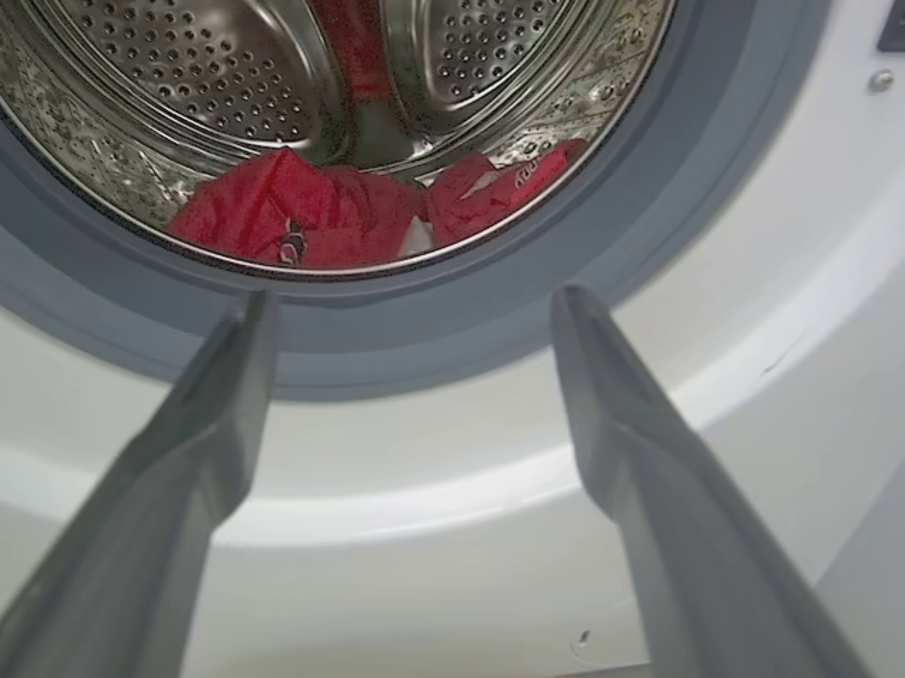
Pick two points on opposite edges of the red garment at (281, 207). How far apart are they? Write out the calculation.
True span: about 15.1 cm
Edges: (199, 186), (402, 240)
Apparent span = sqrt((402 - 199)^2 + (240 - 186)^2) = 210 px
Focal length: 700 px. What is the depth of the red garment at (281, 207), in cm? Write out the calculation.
Distance = focal length * true span / apparent span = 700 * 15.1 / 210 = 50.3 cm
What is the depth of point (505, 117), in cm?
66.2
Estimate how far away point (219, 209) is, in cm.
49.0
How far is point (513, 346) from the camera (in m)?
0.318
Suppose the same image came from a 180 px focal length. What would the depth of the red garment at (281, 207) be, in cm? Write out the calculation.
Distance = focal length * true span / apparent span = 180 * 15.1 / 210 = 12.9 cm
